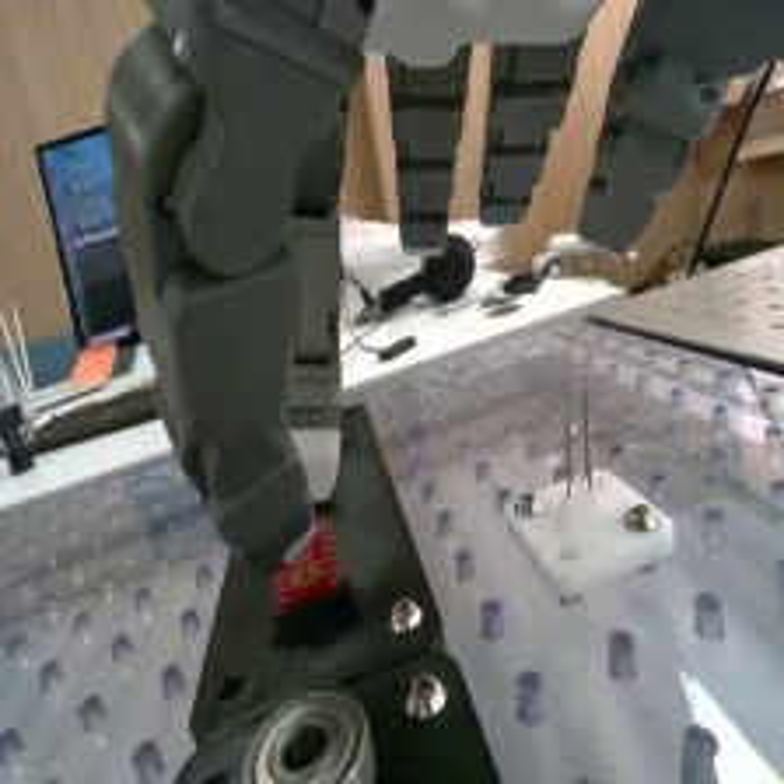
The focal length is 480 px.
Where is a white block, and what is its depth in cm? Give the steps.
Position in the image: (593, 551)
Edges: (528, 554), (648, 505)
Span in pixels = sqrt((648 - 528)^2 + (554 - 505)^2) = 130 px
Real span ≈ 3.8 cm
Depth = focal length * real span / span in pixels = 480 * 3.8 / 130 = 14.0 cm
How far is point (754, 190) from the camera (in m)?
2.568
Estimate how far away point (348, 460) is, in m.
0.241
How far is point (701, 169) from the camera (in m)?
2.885
